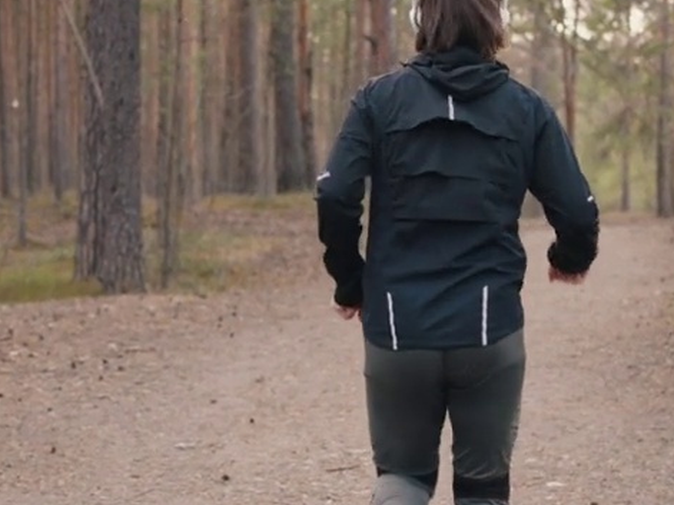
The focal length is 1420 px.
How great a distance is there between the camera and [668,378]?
10769 millimetres

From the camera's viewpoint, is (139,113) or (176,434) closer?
(176,434)

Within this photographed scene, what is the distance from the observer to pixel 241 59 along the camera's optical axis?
34120mm

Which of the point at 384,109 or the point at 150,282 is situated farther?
the point at 150,282

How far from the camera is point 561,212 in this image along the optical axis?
422cm

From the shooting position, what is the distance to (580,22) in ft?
108

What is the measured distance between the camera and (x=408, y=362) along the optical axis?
4.07 m

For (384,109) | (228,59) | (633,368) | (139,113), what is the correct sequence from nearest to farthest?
(384,109)
(633,368)
(139,113)
(228,59)

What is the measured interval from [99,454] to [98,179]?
309 inches

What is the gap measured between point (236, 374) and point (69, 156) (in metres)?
36.3

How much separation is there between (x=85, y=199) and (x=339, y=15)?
3242cm

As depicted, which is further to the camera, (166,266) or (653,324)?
(166,266)

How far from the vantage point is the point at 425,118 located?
402 cm

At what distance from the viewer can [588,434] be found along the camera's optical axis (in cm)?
909

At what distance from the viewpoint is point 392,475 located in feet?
13.8

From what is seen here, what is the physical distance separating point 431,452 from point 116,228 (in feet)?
40.4

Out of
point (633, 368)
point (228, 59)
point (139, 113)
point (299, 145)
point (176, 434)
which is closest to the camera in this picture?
point (176, 434)

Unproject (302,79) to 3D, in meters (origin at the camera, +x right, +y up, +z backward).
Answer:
(-0.78, 3.94, -32.14)

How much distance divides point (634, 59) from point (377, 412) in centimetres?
3571

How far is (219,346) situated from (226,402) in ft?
8.39

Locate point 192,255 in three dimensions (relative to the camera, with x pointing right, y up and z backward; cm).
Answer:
(-211, -4, -2078)

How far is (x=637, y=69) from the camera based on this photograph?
3780 cm

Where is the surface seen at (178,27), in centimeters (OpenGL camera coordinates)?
(-222, 314, -1974)
